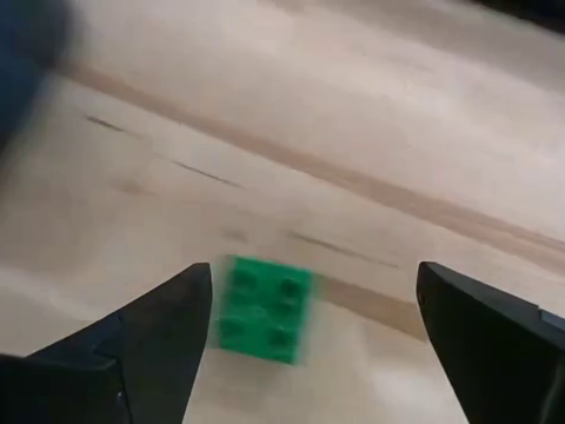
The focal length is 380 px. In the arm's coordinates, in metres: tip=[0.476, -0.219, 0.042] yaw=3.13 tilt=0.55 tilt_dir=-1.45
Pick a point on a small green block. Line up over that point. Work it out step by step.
Small green block: at (265, 307)
Spot straight below the gripper: (318, 280)
Offset right in the image ≈ -0.018 m
Offset up in the image ≈ -0.009 m
Image right, in the arm's axes = (cos(yaw), sin(yaw)) = (cos(3.13), sin(3.13)) = (-1.000, 0.012)
Image up, in the arm's axes = (-sin(yaw), cos(yaw)) = (-0.012, -1.000)
Move = offset right · image right + offset up · image up = -0.018 · (-1.000, 0.012) + (-0.009) · (-0.012, -1.000) = (0.018, 0.009) m
Target = tip + move = (0.476, -0.219) + (0.018, 0.009) = (0.494, -0.210) m
Distance to move = √(0.018² + 0.009²) = 0.02012 m
Lined up already (within 0.02 m)? 0.02012 ≥ 0.02, so no
